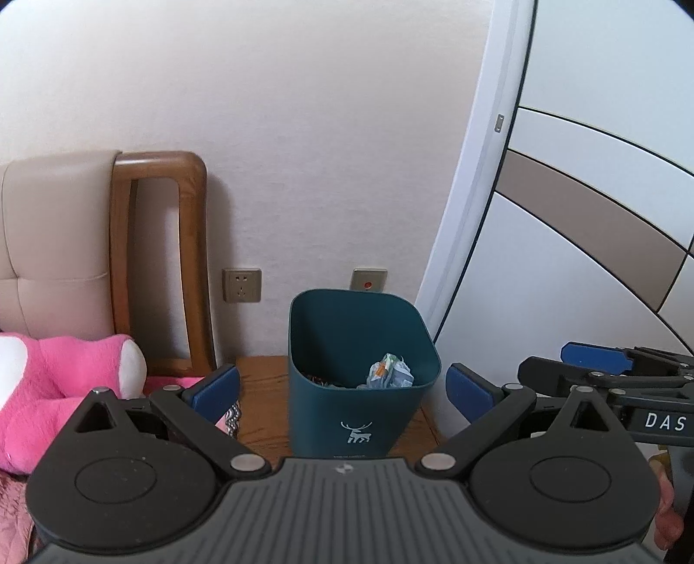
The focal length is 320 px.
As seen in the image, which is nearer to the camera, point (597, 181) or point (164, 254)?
point (597, 181)

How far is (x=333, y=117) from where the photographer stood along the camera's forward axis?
1.772 ft

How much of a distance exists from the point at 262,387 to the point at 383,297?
0.356 meters

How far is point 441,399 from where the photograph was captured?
812 millimetres

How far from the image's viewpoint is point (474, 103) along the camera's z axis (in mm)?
579

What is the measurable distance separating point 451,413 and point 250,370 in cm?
51.6

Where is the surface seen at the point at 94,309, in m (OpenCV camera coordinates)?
(-0.466, 0.043, 0.472)

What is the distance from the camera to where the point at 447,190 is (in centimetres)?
69.0

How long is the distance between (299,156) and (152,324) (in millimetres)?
458

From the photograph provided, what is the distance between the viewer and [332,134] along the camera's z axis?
1.835ft

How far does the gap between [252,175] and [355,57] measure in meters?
0.295

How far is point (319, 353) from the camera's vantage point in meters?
0.642

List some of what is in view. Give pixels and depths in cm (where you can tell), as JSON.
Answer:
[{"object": "wooden nightstand", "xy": [260, 398], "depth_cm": 68.2}, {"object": "beige padded headboard", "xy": [47, 242]}, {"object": "dark teal waste bin", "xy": [359, 416], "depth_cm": 43.9}, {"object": "white wardrobe door", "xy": [585, 260], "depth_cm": 40.4}]

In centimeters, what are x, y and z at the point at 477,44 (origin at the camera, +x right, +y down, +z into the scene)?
(27.9, -51.2, 50.2)

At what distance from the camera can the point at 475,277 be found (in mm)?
693

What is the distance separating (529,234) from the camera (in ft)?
1.718

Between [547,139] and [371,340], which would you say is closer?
[547,139]

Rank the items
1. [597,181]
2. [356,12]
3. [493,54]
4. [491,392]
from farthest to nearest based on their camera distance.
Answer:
1. [493,54]
2. [356,12]
3. [597,181]
4. [491,392]
